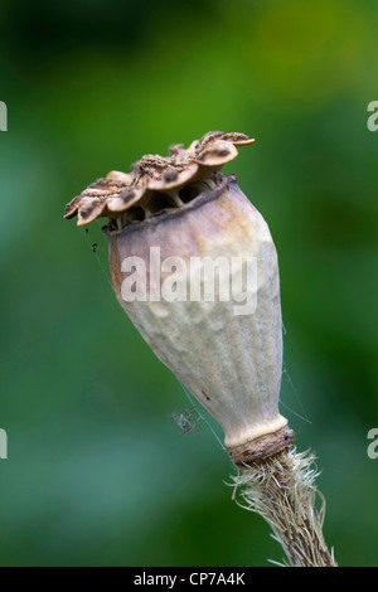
- Is the separation between the poppy seed pod at pixel column 199, row 284 and the camera under 0.05 m?
1) No
2) Yes
- 1)
- Camera-to-point column 207, row 203 range?
1) 0.097 m
2) 0.045 m
3) 0.021 m
4) 0.209 m
- 1)
- So how far away from us is point column 207, row 261 in this picture?
1) 0.938 m
2) 0.095 m
3) 0.203 m
4) 0.437 m
- 2)
